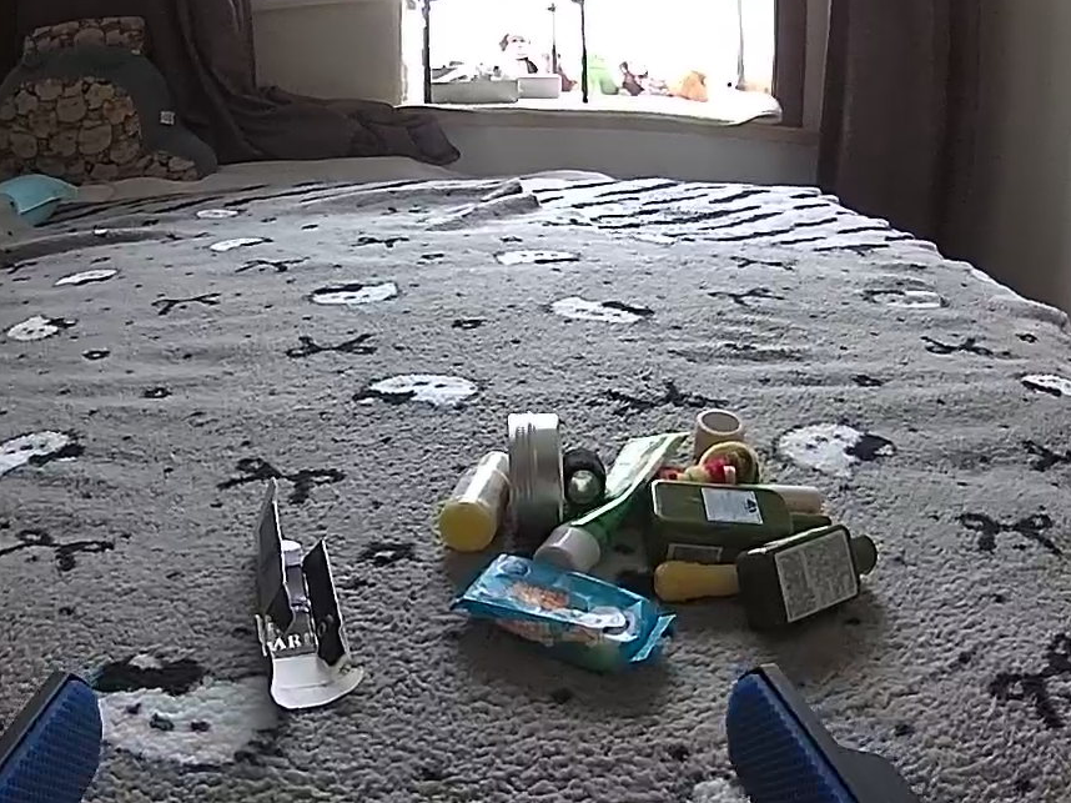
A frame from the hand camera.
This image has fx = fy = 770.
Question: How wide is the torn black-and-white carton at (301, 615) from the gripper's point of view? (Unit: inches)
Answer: roughly 1.6 inches

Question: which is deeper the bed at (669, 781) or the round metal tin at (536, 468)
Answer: the round metal tin

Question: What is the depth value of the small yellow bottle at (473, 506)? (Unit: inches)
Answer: roughly 16.1 inches

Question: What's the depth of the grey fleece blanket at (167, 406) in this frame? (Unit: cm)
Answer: roughly 59.9 centimetres

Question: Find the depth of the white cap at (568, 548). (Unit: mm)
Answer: roughly 373 millimetres

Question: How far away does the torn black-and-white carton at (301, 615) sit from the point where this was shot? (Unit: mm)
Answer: roughly 370 millimetres

